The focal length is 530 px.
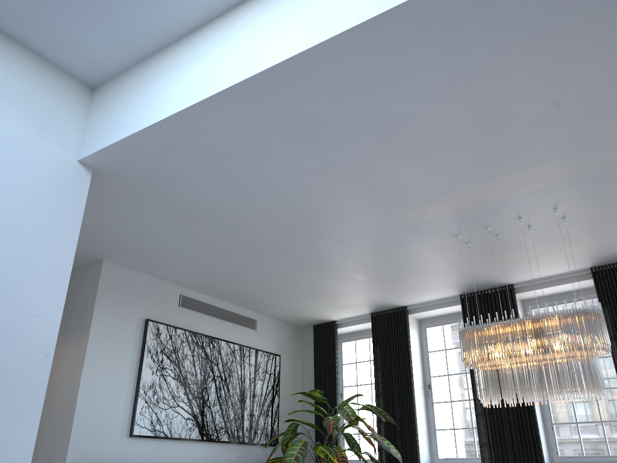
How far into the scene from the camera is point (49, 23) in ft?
12.4

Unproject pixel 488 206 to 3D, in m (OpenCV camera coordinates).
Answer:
(1.62, -0.03, 4.81)

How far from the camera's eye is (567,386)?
14.0 feet

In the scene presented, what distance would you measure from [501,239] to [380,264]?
4.51 ft

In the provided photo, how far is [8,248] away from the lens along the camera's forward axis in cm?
352

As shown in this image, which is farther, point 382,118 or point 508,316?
point 508,316

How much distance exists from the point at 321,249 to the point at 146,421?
2.73m

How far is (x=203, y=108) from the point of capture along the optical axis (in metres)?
3.53

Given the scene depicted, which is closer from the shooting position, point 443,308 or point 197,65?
point 197,65

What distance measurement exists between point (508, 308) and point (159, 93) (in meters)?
5.03

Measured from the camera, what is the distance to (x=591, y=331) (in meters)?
4.30

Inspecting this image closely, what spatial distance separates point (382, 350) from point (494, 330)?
3092 mm

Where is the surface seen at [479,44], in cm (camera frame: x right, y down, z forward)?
(96, -93, 300)

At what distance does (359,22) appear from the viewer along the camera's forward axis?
113 inches

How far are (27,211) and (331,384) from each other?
5595 millimetres

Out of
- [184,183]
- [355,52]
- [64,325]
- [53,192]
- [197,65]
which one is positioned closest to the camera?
[355,52]

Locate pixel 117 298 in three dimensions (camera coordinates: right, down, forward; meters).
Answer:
(-2.16, 0.99, 6.03)

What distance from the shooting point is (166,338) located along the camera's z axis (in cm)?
643

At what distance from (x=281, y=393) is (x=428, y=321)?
2443 millimetres

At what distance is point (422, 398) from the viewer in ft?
24.3

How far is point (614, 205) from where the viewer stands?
4781 millimetres

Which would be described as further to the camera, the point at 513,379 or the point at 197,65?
the point at 513,379

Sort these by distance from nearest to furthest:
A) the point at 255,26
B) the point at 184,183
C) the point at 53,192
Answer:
1. the point at 255,26
2. the point at 53,192
3. the point at 184,183
